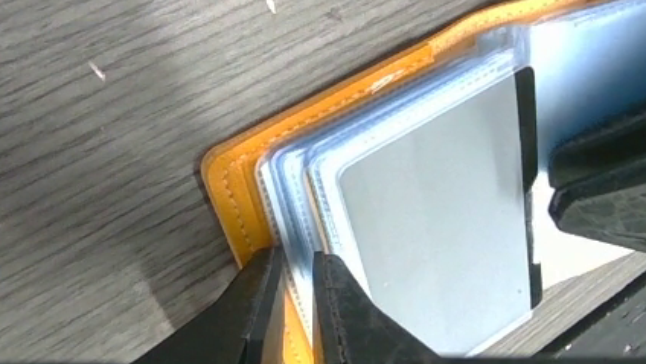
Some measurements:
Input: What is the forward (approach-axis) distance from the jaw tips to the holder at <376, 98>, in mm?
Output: About 24 millimetres.
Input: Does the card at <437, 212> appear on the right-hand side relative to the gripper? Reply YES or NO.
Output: YES.
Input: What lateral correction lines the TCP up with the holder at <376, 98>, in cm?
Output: Right: 1.8 centimetres.
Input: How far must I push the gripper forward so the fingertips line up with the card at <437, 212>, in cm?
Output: About 1.3 centimetres.
